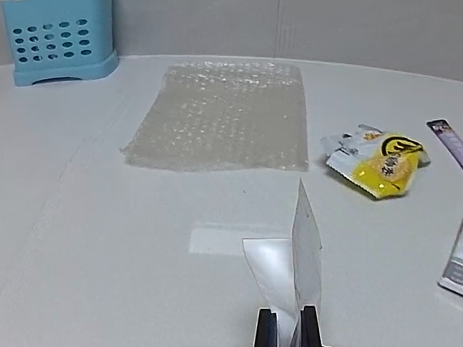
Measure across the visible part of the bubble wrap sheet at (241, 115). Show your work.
Real span ≈ 17.5 cm
Edge pixels: (145, 117), (305, 115)
Span in the image = √((305 − 145)² + (117 − 115)²) = 160 px
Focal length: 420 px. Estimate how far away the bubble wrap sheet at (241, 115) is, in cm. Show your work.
Distance = focal length × real span ÷ span in the image = 420 × 17.5 ÷ 160 = 45.9 cm
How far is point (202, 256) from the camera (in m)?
0.292
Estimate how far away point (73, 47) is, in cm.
46.7
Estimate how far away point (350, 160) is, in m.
0.359
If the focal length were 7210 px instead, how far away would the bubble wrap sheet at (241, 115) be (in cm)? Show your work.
Distance = focal length × real span ÷ span in the image = 7210 × 17.5 ÷ 160 = 788.6 cm
